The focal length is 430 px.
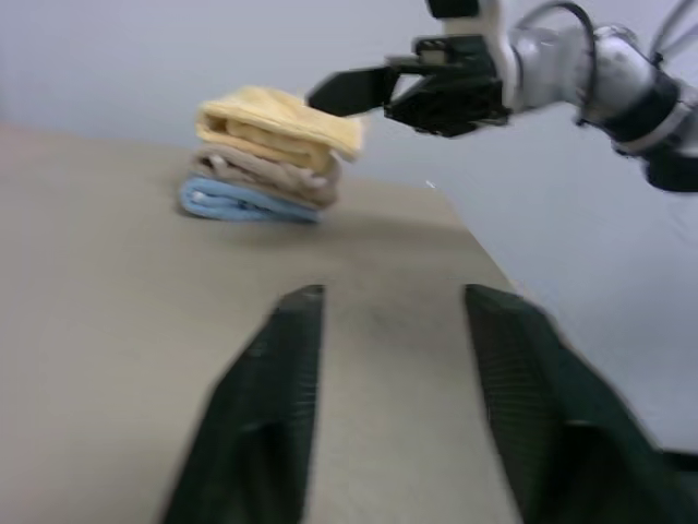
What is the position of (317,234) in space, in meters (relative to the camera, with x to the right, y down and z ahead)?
(-0.032, -0.034, 0.471)

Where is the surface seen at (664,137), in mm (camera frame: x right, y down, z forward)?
(251, -102, 338)

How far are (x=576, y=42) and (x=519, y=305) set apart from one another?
33.1 cm

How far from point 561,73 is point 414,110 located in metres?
0.122

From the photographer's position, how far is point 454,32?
321mm

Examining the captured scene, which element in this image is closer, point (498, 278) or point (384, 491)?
point (384, 491)

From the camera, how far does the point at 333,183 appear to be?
488 mm

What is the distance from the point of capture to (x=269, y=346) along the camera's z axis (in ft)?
0.238

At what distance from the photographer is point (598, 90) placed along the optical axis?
1.092 ft

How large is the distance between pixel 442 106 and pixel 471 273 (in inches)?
7.18

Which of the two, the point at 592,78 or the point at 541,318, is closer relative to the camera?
the point at 541,318

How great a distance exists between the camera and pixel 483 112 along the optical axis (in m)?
0.328

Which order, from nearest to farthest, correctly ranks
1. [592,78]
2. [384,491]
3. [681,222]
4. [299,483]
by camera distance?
[299,483]
[384,491]
[592,78]
[681,222]

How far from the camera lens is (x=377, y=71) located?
32.0 centimetres

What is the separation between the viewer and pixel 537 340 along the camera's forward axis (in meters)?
0.071

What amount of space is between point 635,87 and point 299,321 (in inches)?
14.52

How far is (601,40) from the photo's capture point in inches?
12.59

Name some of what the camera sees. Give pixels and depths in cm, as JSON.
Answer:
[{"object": "beige towel", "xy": [263, 168], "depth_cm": 44.9}, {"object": "pale yellow towel", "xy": [278, 115], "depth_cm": 44.7}]
